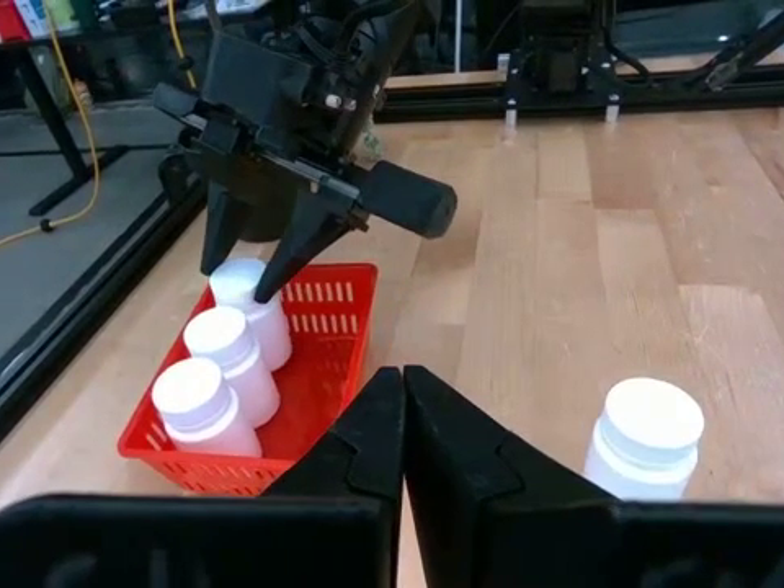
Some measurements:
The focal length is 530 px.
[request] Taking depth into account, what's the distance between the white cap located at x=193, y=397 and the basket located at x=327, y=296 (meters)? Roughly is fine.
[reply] In the real scene, the white cap located at x=193, y=397 and the basket located at x=327, y=296 are separated by 0.13 metres, point to point.
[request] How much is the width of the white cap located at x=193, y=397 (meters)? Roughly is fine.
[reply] The white cap located at x=193, y=397 is approximately 0.03 metres in width.
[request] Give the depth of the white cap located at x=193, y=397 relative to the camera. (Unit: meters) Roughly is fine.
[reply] Seen from the camera, the white cap located at x=193, y=397 lies at a depth of 0.25 metres.
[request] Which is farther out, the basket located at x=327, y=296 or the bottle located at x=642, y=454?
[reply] Checking the basket located at x=327, y=296 against the bottle located at x=642, y=454, the farther from the camera turns out to be the basket.
